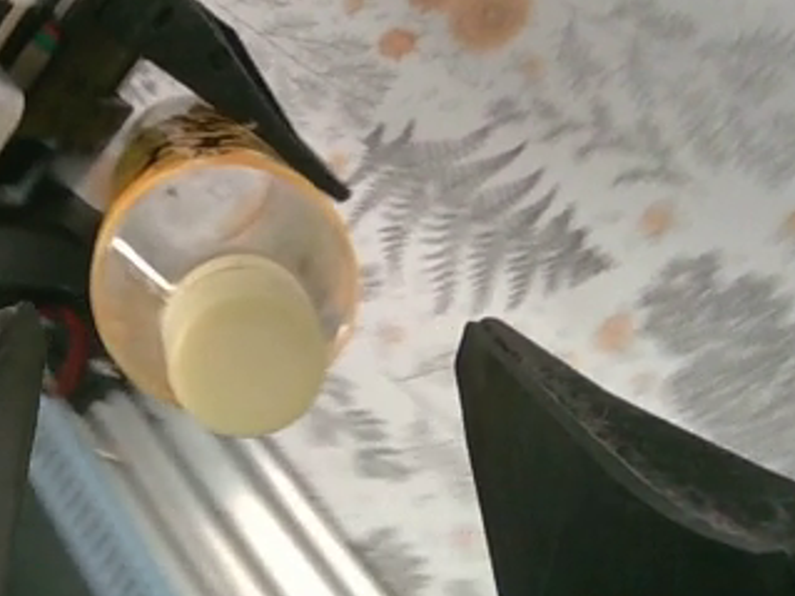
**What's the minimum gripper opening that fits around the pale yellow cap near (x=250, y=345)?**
3.0 cm

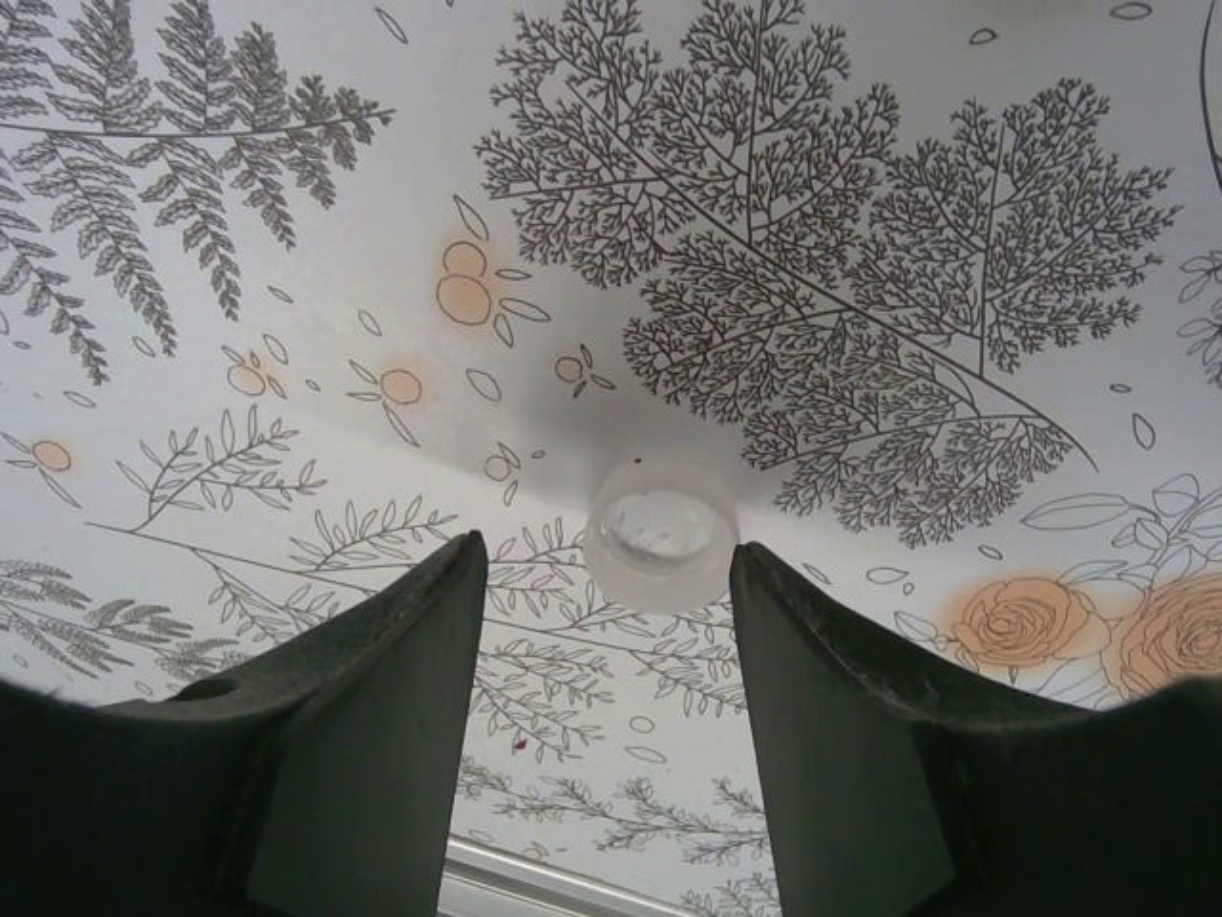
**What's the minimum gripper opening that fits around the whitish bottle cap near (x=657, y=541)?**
3.4 cm

